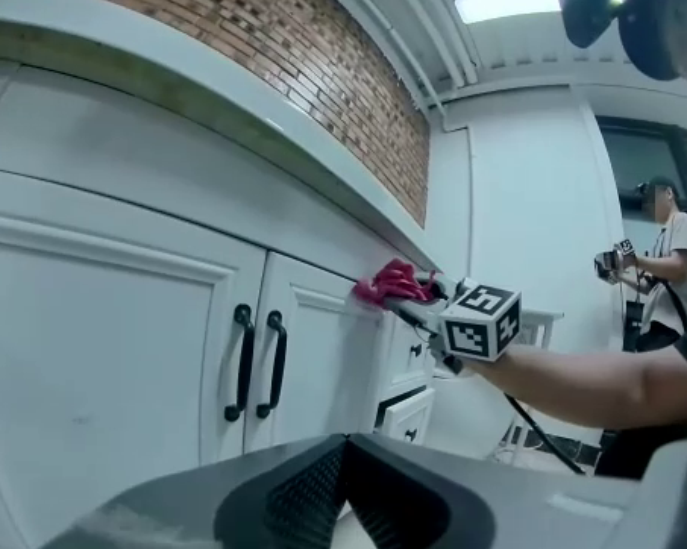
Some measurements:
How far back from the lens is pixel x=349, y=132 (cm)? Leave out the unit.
108.1
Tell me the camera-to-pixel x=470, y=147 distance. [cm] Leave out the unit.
170.4
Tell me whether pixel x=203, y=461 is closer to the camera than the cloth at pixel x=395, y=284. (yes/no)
yes
